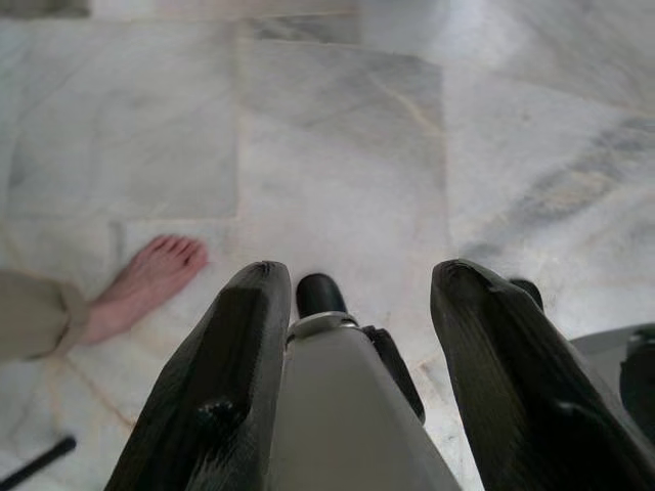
What depth would a depth sensor at the camera report for the spot at pixel 319,81? The estimated depth of the spot at pixel 319,81 from the camera is 0.65m.
Camera-to-spot at pixel 4,336 range? From where the picture was taken, the spot at pixel 4,336 is about 0.43m away.
For this image, determine the depth of the spot at pixel 450,46. The spot at pixel 450,46 sits 0.65m from the camera.
Give me the depth of the spot at pixel 349,105. The depth of the spot at pixel 349,105 is 0.65m.
How much distance lies between the spot at pixel 319,81 and the spot at pixel 535,139, point to point? In the real scene, the spot at pixel 319,81 and the spot at pixel 535,139 are separated by 0.35m, point to point.
How far into the scene is the spot at pixel 535,139, counting from the camera? From the lens, the spot at pixel 535,139 is about 0.65m away.
What's the z-distance of the spot at pixel 108,279 from the camera? The spot at pixel 108,279 sits 0.65m from the camera.
Depth of the spot at pixel 172,326 from the viewer? From the lens, the spot at pixel 172,326 is about 0.65m away.
